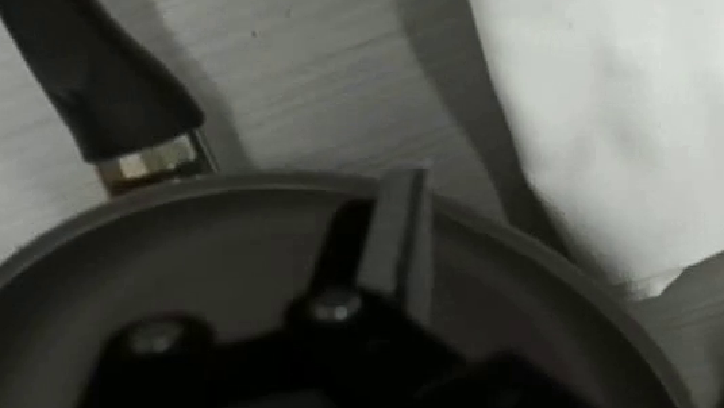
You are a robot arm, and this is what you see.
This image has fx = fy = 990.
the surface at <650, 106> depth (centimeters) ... 33.6
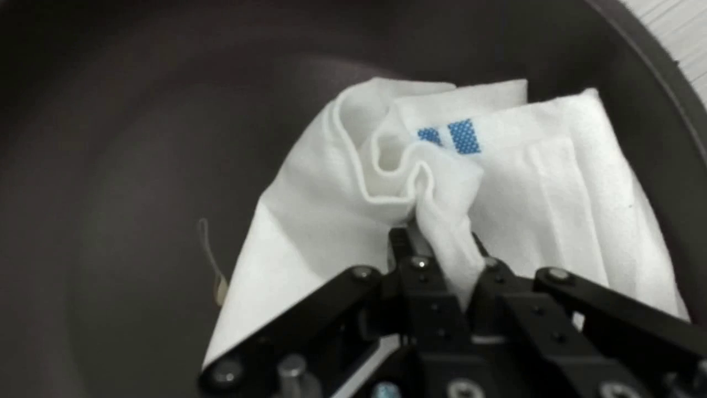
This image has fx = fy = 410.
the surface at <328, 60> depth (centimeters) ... 17.8
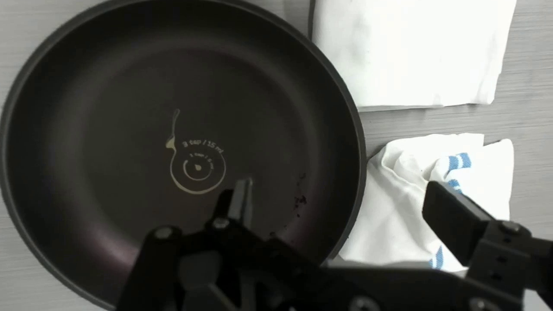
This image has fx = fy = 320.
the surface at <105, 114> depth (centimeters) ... 30.2
